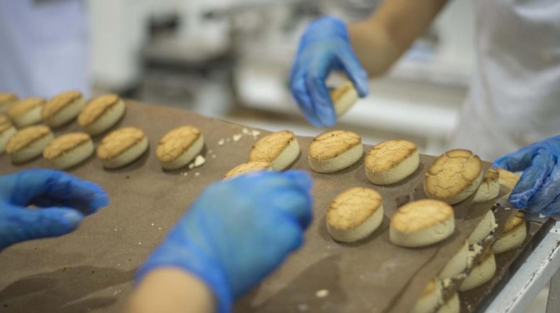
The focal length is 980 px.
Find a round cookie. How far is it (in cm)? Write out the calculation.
Position in the image: (422, 223)
Opposite edges: (389, 232), (453, 215)
Apparent size = √((453 − 389)² + (232 − 215)²) = 66 px
Physical size ≈ 6.5 cm
Distance from the camera = focal length × physical size / apparent size = 980 × 6.5 / 66 = 96.5 cm
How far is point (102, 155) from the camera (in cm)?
117.5
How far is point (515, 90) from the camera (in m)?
1.331
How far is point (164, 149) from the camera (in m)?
1.154
